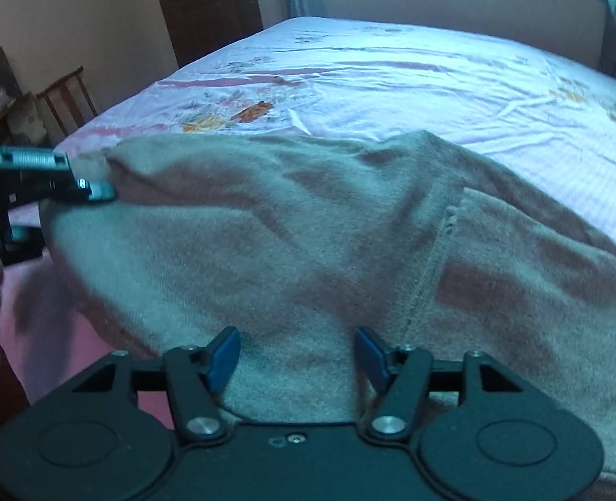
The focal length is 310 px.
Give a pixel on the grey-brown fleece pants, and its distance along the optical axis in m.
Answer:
[347, 245], 0.180 m

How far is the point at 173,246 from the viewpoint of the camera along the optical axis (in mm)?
194

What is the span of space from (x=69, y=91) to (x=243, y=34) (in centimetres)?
112.3

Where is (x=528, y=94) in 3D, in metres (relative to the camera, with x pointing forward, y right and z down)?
(0.356, 0.349, -0.247)

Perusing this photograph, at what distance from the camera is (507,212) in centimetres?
16.0

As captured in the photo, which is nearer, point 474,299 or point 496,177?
point 474,299

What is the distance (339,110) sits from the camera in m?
0.347

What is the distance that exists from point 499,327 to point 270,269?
12.7 cm

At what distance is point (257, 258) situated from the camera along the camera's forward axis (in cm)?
18.3

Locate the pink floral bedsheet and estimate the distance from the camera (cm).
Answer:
(431,72), 41.8 cm

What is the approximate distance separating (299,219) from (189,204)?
0.087 m

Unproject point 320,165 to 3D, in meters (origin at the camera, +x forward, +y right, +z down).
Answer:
(0.227, 0.010, -0.063)

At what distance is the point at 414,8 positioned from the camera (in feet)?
3.591

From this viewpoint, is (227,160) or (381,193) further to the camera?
(227,160)

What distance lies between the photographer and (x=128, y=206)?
0.224m

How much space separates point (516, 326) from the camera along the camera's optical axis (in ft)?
0.414

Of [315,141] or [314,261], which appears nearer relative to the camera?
[314,261]

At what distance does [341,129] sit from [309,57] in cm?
37.2

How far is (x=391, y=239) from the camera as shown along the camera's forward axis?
17.8 cm
